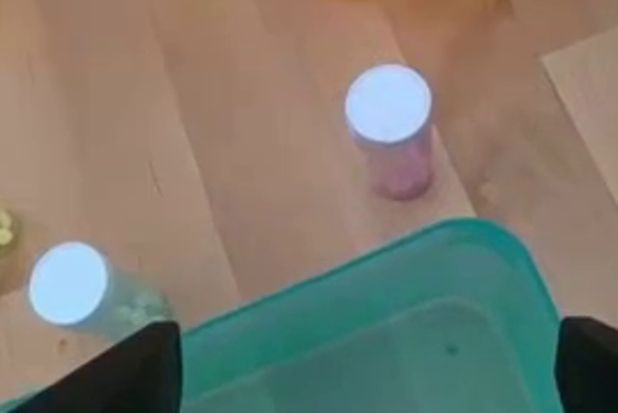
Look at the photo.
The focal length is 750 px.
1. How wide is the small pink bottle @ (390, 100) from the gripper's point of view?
Roughly 23 mm.
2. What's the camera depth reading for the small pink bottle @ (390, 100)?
Its depth is about 230 mm.
